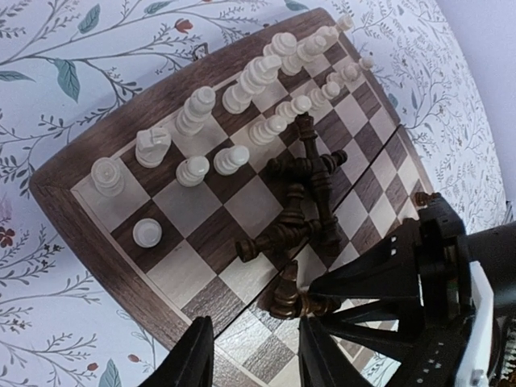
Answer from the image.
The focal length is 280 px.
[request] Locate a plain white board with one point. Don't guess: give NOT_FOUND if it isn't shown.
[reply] NOT_FOUND
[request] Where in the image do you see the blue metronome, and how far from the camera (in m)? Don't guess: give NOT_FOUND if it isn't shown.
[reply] NOT_FOUND
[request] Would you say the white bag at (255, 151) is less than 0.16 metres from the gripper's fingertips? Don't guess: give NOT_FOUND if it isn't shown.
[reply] NOT_FOUND
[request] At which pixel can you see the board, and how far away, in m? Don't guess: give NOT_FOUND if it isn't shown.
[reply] (81, 210), 0.128 metres
